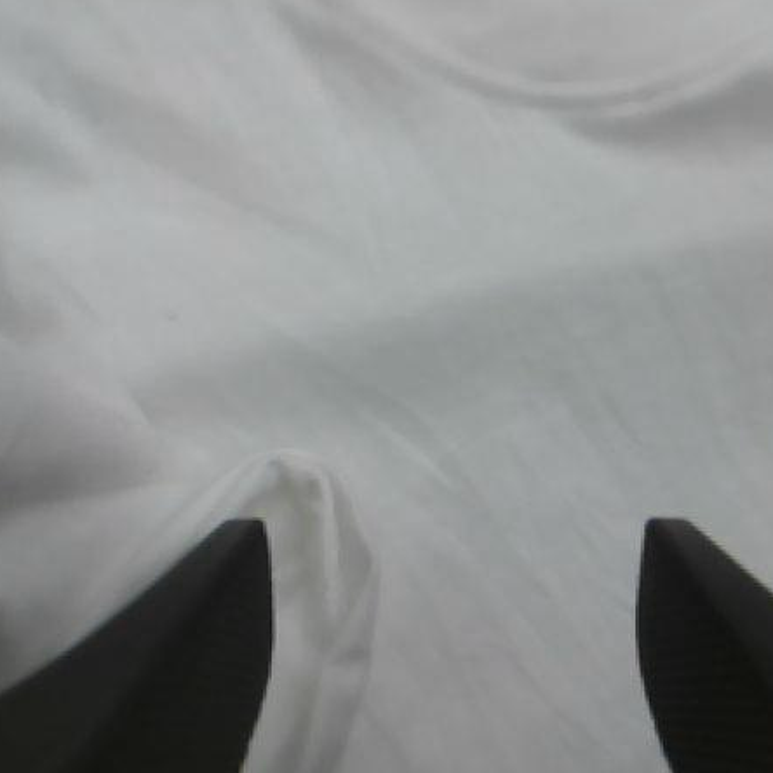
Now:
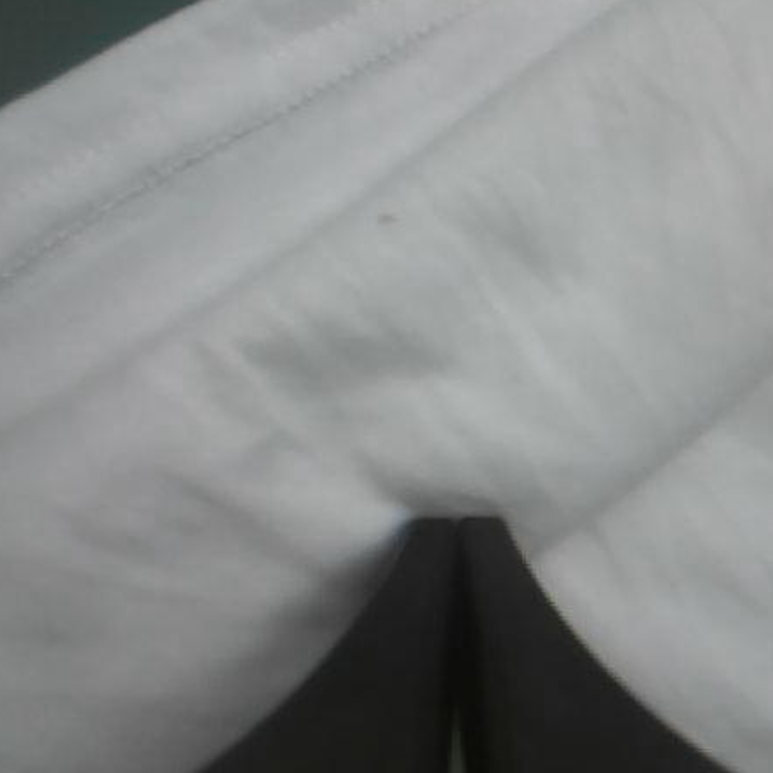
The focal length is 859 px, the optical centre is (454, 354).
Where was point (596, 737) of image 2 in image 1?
on the gripper
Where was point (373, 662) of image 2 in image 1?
on the gripper
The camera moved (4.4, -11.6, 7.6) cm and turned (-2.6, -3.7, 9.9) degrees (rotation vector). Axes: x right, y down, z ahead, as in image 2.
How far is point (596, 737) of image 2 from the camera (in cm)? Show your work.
Same point in image 1: it moves with the camera, so can't triangulate
Depth ≈ 6.8 cm
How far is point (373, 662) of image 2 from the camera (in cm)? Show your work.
Same point in image 1: it moves with the camera, so can't triangulate
Depth ≈ 8.0 cm
